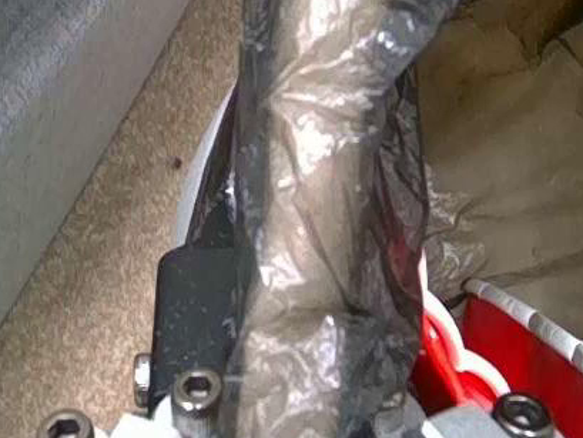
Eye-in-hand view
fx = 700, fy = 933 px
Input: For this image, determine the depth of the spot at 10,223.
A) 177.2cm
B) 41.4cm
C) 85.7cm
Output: B
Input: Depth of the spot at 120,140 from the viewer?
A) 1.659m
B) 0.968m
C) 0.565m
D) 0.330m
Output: C
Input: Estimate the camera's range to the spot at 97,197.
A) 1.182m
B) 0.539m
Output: B
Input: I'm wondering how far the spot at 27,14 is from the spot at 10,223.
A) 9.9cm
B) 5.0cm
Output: A
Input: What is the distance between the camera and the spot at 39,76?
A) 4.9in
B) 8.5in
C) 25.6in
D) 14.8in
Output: D
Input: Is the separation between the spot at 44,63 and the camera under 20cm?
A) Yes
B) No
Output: B
